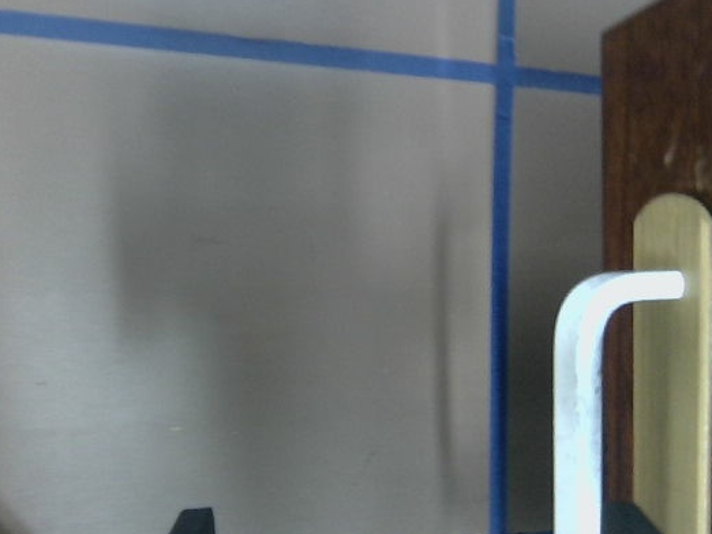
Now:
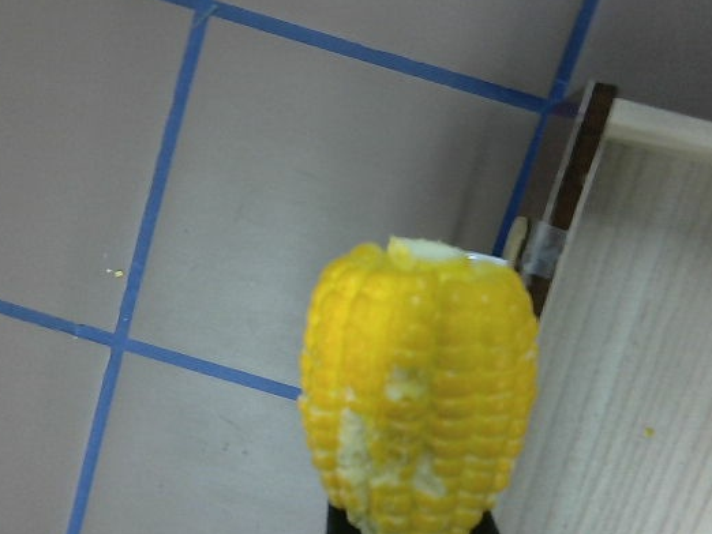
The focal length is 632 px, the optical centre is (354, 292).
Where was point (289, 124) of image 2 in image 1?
[160, 169]
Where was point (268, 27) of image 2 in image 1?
[79, 33]
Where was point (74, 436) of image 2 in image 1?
out of view
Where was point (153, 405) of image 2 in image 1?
out of view
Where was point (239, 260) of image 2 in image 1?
[144, 397]
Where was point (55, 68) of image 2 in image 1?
out of view
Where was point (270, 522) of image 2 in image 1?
out of view
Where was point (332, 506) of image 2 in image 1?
on the gripper
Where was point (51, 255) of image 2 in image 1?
out of view
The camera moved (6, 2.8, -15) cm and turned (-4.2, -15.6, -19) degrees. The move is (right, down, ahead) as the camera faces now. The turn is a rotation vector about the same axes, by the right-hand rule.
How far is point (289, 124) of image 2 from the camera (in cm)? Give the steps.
In image 1: (160, 169)
Lens distortion: small
With the camera's turn undone = (160, 169) rotated by (4.2, 15.6, 19) degrees = (390, 98)
Shift in x = 390 - 289 = 101 px
Pixels from centre = 390 - 354 = 36 px
Depth = (focal length * move right - pixels from centre * move ahead) / shift = (632 * 6 - 36 * (-15)) / 101 = (3792 - (-540)) / 101 = 4332 / 101 = 42.9 cm
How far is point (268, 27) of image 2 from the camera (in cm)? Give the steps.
In image 1: (79, 33)
Lens distortion: small
With the camera's turn undone = (79, 33) rotated by (4.2, 15.6, 19) degrees = (359, -52)
Shift in x = 359 - 268 = 91 px
Pixels from centre = 359 - 354 = 5 px
Depth = (focal length * move right - pixels from centre * move ahead) / shift = (632 * 6 - 5 * (-15)) / 91 = (3792 - (-75)) / 91 = 3867 / 91 = 42.5 cm
